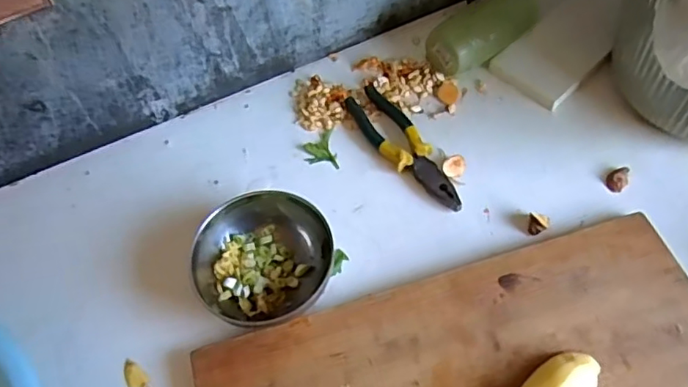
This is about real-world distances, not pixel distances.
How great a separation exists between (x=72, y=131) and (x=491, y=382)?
54.9 centimetres

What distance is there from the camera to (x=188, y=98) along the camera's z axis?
0.72 meters

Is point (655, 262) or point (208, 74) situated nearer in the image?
point (655, 262)

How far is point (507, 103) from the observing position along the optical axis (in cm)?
70.9

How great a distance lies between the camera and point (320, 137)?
2.306 feet

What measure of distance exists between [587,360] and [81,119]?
603 mm

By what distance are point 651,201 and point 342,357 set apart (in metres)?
0.37

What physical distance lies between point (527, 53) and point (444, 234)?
284 mm

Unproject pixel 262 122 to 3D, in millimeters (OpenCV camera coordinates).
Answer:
(-104, -91, 727)

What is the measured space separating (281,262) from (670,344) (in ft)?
1.26

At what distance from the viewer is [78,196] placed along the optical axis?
68.6cm

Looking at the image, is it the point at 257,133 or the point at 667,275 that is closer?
the point at 667,275

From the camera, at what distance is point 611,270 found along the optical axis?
1.857 feet

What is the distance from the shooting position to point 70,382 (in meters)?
0.57

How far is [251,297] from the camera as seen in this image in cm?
58.2

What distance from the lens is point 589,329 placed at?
539 mm

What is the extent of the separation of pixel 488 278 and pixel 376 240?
0.13 metres

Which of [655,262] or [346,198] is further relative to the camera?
[346,198]

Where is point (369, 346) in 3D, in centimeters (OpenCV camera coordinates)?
(2.4, 14.6, 54.5)

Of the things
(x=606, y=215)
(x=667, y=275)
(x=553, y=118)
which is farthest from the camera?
(x=553, y=118)

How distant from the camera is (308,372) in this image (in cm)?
53.4

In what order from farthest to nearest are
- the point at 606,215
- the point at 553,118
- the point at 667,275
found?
the point at 553,118
the point at 606,215
the point at 667,275

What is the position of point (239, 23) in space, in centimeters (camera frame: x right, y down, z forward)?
(-12.3, -19.9, 66.8)
